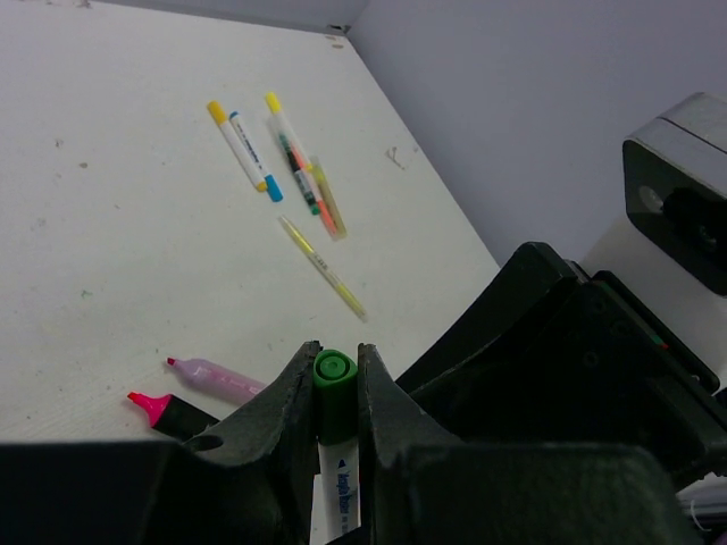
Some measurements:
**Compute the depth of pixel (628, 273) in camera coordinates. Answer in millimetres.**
150 millimetres

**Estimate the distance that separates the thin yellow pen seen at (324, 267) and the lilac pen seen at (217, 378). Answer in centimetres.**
18.5 centimetres

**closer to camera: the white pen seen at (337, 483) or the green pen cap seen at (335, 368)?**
the green pen cap

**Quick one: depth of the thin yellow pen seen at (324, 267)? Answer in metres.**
0.502 metres

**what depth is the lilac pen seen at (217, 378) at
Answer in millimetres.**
360 millimetres

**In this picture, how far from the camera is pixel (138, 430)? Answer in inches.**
12.7 inches

